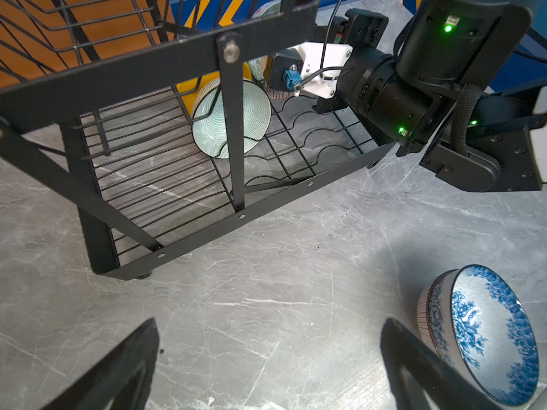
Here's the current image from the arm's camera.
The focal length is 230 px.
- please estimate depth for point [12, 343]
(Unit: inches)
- About 10.0 in
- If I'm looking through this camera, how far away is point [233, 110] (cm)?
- About 13.3 cm
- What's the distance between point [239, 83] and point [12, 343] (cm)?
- About 36.5 cm
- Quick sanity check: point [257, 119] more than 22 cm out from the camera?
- Yep
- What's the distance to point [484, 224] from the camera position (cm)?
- About 36.8 cm
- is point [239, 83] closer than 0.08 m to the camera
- Nope
